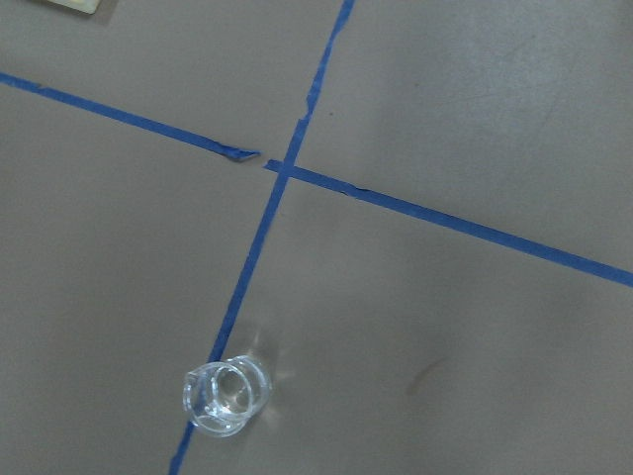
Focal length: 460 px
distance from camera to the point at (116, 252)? 406 mm
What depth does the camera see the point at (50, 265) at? 415 mm
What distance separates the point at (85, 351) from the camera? 399 mm
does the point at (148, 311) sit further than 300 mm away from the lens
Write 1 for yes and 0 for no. 1
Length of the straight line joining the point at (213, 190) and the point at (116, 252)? 104 mm
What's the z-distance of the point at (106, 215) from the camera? 412 mm
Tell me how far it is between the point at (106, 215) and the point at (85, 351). 121 mm
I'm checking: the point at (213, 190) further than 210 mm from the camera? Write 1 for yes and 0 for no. 1
